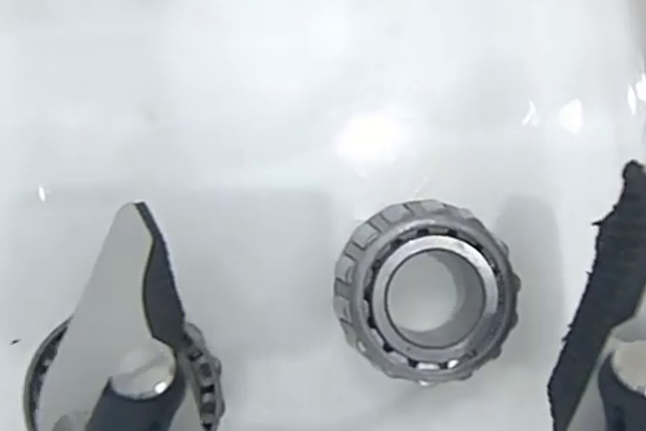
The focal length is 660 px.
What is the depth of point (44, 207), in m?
0.140
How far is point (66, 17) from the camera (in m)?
0.139
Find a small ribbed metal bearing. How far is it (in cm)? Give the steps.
Location: (424, 281)
Endpoints: (359, 226), (492, 358)
Size in the image = √((492 − 359)² + (358 − 226)²) = 187 px
True size ≈ 3.8 cm
Distance = focal length × true size / size in the image = 660 × 3.8 / 187 = 13.4 cm
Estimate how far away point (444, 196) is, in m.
0.145
